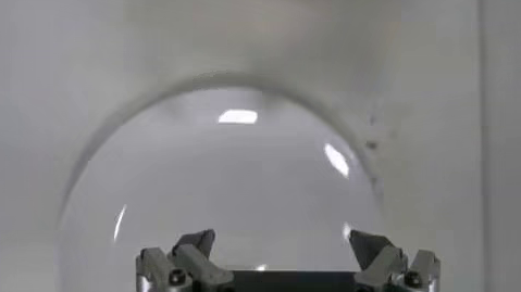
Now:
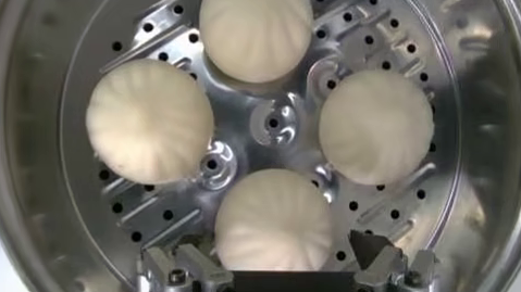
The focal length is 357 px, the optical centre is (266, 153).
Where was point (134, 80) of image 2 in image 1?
out of view
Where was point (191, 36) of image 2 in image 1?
out of view
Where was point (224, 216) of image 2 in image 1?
out of view
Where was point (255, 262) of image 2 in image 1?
out of view
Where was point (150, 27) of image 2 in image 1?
out of view
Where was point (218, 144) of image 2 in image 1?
out of view
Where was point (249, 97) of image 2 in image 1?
out of view
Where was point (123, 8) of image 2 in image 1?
out of view
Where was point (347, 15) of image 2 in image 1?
out of view
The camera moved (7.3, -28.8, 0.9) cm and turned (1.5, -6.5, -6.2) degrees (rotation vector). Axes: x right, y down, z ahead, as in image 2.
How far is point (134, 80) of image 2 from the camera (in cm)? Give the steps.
Match in image 1: out of view, so can't triangulate
Depth by eye ≈ 20.1 cm
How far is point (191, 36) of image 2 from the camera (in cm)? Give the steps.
Match in image 1: out of view, so can't triangulate
Depth by eye ≈ 25.0 cm
